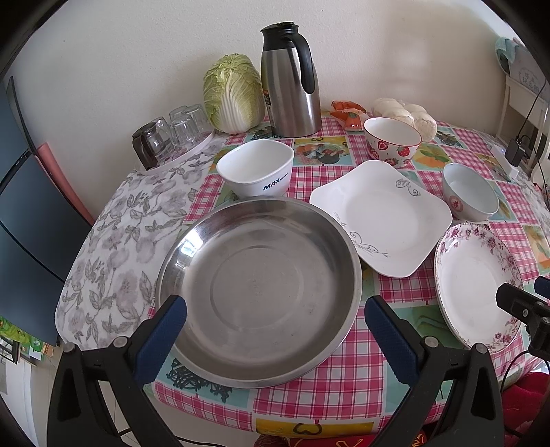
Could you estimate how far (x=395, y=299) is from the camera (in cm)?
19.9

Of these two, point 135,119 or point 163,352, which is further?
point 135,119

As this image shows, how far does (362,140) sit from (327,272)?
1.050 feet

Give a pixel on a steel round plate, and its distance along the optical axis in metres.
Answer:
(257, 289), 0.239 metres

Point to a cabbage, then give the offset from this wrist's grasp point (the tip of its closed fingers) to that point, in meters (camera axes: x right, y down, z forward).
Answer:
(231,93), offset (-0.094, -0.352, 0.253)

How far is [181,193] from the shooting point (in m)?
0.385

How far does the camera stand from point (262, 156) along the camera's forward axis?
0.344 metres

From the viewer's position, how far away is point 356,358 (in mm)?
169

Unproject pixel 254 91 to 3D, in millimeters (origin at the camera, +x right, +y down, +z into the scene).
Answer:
(-46, -337, 406)

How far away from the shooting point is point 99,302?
26.2 cm

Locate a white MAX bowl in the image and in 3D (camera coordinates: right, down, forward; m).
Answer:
(255, 169), at (-0.032, -0.119, 0.358)

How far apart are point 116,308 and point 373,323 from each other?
0.345m

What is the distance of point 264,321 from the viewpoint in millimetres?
213

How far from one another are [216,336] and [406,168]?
409mm

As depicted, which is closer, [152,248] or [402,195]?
[402,195]

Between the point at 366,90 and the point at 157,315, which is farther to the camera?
the point at 366,90

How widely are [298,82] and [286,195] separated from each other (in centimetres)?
25.3

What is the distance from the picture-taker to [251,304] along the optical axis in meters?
0.229

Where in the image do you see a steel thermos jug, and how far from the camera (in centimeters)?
[290, 83], 34.8 centimeters

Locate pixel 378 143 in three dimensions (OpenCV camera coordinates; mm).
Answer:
(173, -153, 294)

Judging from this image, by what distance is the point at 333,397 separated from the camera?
0.148 metres
